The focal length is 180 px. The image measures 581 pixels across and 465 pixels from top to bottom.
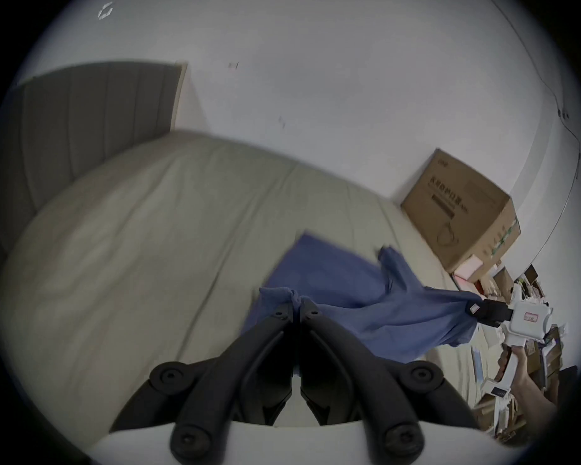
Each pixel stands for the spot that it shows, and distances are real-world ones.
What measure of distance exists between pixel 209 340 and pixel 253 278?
123mm

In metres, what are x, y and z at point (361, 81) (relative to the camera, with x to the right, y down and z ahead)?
(0.340, -0.738, 0.618)

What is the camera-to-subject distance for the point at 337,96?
2.246 ft

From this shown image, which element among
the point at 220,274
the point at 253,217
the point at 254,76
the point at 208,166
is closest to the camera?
the point at 220,274

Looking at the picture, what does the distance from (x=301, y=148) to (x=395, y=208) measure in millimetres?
649

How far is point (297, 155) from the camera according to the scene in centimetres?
89.3

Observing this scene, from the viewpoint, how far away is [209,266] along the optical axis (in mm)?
267

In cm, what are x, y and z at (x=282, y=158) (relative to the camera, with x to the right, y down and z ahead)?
(-3.8, -35.6, 80.9)

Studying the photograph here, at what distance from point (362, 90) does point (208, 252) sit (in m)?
0.95

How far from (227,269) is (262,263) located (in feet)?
0.21

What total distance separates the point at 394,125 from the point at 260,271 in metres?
1.00

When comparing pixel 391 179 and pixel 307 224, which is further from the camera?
pixel 391 179

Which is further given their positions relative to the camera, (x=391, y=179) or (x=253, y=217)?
(x=391, y=179)

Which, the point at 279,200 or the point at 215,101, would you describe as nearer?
the point at 279,200

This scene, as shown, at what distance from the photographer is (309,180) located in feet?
2.32

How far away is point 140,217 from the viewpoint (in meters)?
0.27

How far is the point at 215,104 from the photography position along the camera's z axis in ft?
2.29

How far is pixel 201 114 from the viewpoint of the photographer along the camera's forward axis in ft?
2.37

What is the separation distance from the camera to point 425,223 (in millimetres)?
840

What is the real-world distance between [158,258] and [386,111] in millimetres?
1087

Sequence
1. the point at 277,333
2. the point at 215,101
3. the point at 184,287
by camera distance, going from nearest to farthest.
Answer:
the point at 277,333, the point at 184,287, the point at 215,101

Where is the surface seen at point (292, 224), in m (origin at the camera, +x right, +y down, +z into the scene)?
(0.004, -0.020, 0.434)

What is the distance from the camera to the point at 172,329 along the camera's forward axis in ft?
0.57
